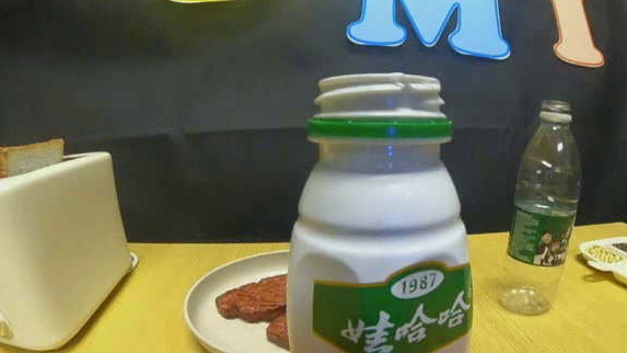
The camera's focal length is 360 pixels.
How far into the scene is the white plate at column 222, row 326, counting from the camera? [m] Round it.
approximately 0.26 m
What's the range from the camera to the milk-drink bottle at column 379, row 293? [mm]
approximately 76 mm
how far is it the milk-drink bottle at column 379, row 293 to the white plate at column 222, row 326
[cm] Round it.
approximately 23 cm
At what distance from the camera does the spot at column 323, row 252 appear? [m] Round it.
approximately 0.08 m
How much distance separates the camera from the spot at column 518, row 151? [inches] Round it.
approximately 24 in
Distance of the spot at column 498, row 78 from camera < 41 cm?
no
